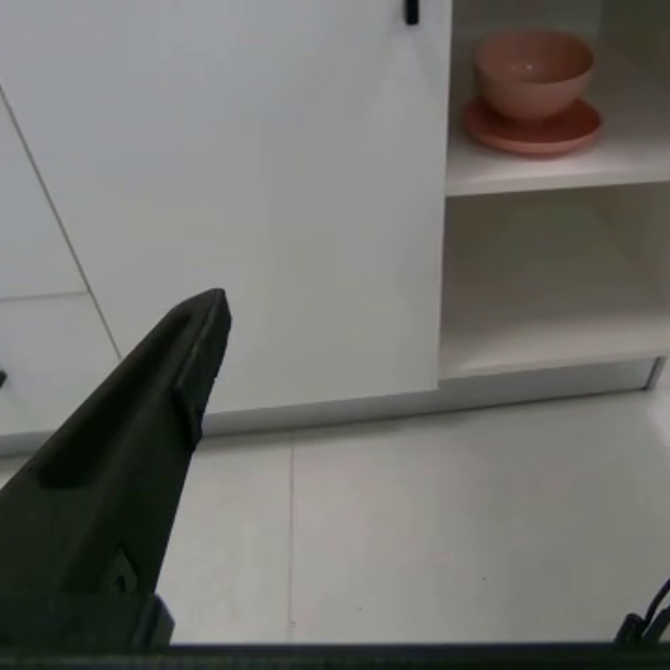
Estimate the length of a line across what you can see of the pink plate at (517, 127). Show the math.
Real size: about 15.9 cm
Edges: (465, 126), (599, 129)
Size in the image = sqrt((599 - 465)^2 + (129 - 126)^2) = 134 px
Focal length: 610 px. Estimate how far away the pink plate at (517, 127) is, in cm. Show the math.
Depth = focal length * real size / size in the image = 610 * 15.9 / 134 = 72.4 cm
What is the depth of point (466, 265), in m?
0.986
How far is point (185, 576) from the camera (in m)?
0.750
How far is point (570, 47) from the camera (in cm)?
75.3
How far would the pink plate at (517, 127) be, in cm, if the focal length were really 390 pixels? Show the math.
Depth = focal length * real size / size in the image = 390 * 15.9 / 134 = 46.3 cm
